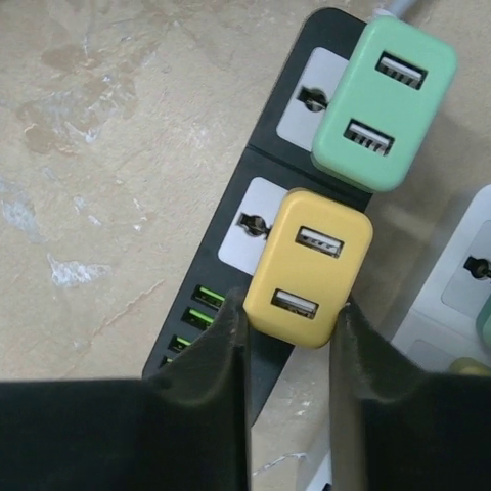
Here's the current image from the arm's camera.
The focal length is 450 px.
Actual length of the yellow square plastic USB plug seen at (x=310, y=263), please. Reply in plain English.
In the real world, the longest dimension of the yellow square plastic USB plug seen at (x=310, y=263) is about 4.0 cm.
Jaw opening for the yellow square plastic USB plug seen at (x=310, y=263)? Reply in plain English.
From the image, the width of the yellow square plastic USB plug seen at (x=310, y=263) is estimated at 2.5 cm.
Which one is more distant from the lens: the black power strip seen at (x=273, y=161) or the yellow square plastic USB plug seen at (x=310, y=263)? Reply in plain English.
Given the black power strip seen at (x=273, y=161) and the yellow square plastic USB plug seen at (x=310, y=263), the farther one from the lens is the black power strip.
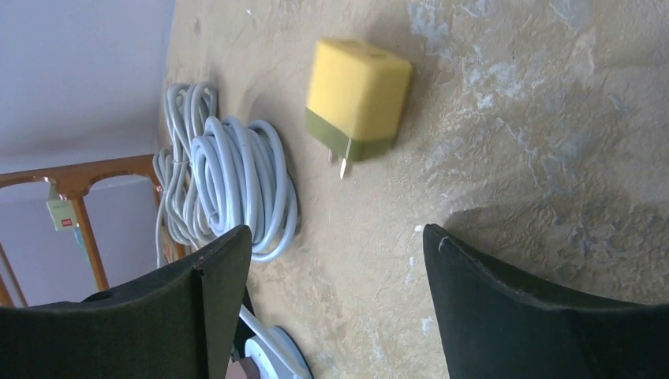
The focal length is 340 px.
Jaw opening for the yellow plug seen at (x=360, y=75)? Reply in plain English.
From the image, the width of the yellow plug seen at (x=360, y=75) is estimated at 4.4 cm.
